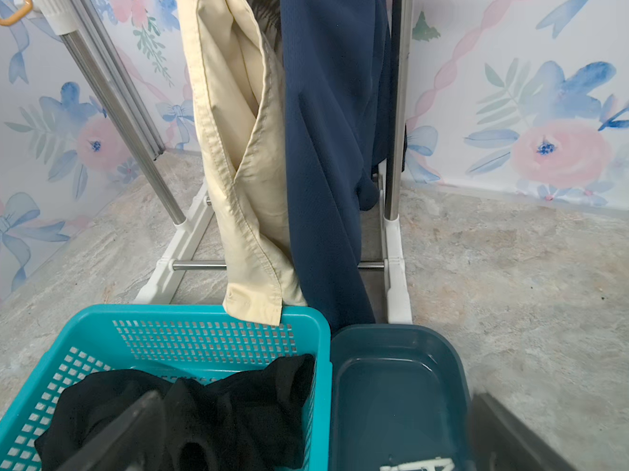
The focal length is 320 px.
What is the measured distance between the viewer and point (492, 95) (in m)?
0.525

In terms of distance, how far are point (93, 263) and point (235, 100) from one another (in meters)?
0.595

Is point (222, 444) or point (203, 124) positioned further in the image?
point (222, 444)

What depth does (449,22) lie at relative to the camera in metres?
0.484

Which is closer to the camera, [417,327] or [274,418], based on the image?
[274,418]

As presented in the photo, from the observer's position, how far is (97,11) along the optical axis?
0.710 m

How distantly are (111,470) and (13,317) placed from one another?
0.723 m

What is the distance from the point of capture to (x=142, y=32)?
2.309ft

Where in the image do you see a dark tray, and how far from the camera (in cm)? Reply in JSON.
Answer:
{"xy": [396, 388], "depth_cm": 41.1}

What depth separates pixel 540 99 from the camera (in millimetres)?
502

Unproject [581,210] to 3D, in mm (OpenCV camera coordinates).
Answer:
(482, -43, 558)

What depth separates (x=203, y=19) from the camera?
7.94 inches

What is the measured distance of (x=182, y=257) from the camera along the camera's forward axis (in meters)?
0.592

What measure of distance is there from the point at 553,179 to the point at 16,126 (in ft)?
3.415

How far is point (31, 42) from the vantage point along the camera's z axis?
2.101 ft

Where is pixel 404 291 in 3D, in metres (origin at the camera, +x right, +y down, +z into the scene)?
(0.129, 0.075, 0.456)

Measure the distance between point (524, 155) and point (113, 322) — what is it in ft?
2.331

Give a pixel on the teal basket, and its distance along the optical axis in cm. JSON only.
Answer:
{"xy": [204, 312], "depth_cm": 40.9}

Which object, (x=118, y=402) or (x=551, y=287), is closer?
(x=118, y=402)
